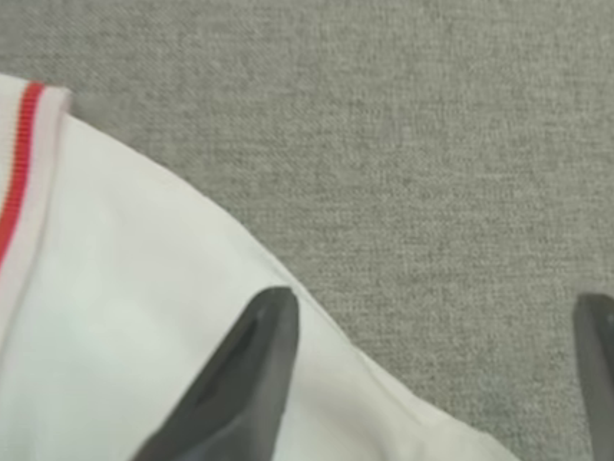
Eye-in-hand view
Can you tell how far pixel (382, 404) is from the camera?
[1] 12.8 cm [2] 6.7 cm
1
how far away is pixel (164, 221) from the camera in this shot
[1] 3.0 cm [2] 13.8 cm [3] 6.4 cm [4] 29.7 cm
2
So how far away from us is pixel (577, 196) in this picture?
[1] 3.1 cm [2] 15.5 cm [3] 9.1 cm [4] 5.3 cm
2
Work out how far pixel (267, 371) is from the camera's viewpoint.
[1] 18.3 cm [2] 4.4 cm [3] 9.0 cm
3
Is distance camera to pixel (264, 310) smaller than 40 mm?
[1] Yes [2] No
2
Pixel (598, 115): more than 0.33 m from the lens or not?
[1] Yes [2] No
2
